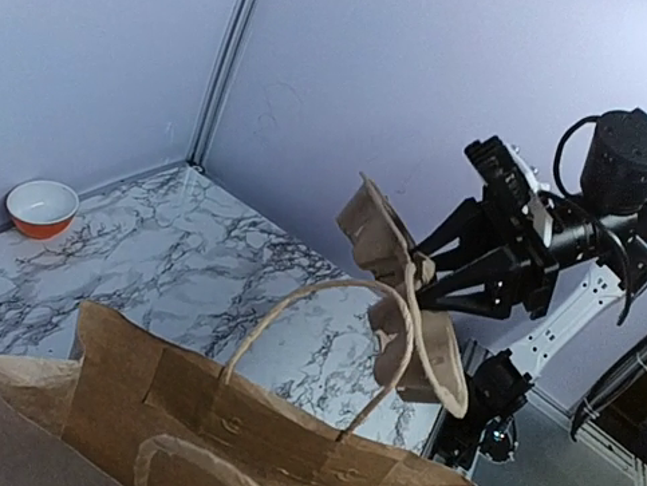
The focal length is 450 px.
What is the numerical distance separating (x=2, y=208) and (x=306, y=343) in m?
0.544

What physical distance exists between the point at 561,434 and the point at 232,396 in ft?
2.591

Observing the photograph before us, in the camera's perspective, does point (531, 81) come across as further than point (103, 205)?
No

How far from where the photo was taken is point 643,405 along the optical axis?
87.08 inches

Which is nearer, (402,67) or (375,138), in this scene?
(402,67)

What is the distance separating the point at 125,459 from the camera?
0.223m

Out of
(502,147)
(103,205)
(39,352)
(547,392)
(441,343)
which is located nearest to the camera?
(502,147)

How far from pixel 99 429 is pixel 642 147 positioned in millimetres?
396

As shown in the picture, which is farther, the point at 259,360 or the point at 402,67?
the point at 402,67

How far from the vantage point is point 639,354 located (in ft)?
2.257

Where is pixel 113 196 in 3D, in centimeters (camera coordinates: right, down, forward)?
(-38.9, -9.2, 77.8)

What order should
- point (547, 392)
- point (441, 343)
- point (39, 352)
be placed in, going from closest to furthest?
point (441, 343) → point (39, 352) → point (547, 392)

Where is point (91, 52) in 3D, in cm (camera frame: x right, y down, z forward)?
(-35.8, -30.6, 60.7)

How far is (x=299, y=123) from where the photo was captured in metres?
0.894

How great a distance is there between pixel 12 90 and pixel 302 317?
57.2cm

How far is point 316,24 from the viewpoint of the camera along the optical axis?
80.0 cm

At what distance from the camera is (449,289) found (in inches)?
12.56

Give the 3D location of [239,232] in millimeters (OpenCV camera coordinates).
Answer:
(-158, -21, 841)

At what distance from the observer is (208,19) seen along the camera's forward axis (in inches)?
31.07

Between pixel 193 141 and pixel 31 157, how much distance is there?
0.424 meters

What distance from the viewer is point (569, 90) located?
0.640 metres

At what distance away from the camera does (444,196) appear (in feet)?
2.646

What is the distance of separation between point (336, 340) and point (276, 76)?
533 mm
